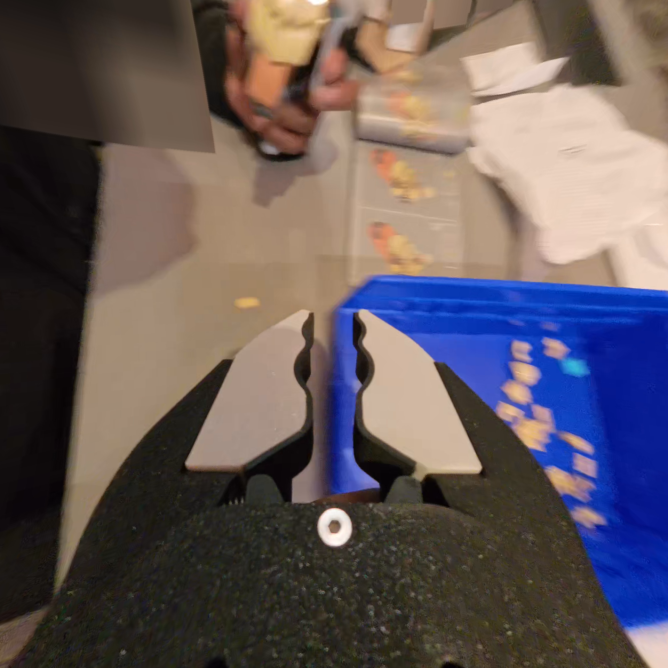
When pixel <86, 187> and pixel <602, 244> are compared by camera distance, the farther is pixel <602, 244>.
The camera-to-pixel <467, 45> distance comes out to 39 cm.
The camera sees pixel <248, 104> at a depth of 24 cm.
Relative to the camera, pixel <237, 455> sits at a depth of 6 cm.
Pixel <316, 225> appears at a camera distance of 30 cm.
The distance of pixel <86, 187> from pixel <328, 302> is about 25 cm.
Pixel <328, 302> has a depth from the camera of 28 cm.
